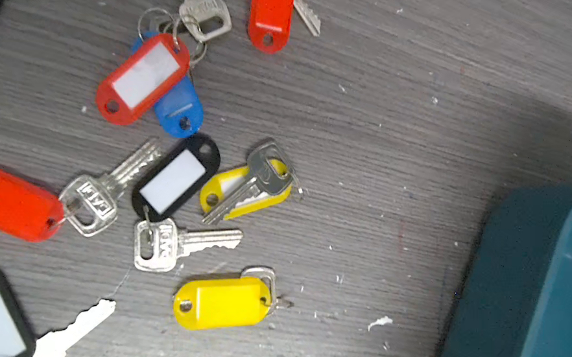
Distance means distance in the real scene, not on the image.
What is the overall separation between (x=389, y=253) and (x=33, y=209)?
7.28 inches

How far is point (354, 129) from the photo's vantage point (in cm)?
24.5

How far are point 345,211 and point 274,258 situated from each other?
0.156ft

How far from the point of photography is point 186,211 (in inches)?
8.54

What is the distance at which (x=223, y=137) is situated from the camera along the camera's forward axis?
22.1 centimetres

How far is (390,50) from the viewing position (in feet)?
0.820

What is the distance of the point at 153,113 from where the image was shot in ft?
0.689

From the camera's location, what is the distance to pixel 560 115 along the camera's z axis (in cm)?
29.3

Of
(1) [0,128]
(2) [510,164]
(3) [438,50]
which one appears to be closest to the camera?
(1) [0,128]

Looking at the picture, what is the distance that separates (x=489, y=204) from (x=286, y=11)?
169 millimetres

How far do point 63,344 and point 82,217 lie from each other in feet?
0.181

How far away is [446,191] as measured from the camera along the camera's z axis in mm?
265

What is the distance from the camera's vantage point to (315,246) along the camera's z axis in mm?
240

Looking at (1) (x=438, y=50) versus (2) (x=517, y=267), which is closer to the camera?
(2) (x=517, y=267)

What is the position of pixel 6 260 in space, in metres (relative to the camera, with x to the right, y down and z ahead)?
(-0.124, 0.034, 0.193)

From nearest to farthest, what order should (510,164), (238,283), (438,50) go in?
(238,283)
(438,50)
(510,164)

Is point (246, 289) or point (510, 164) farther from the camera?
point (510, 164)

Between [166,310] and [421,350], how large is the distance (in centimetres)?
15.2

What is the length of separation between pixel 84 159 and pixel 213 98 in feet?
0.219

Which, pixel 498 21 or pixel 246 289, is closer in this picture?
pixel 246 289

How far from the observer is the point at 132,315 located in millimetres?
211

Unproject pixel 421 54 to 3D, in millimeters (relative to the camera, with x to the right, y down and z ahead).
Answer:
(80, -69, 257)

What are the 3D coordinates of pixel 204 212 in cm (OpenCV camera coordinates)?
(-4.1, 1.5, 21.8)
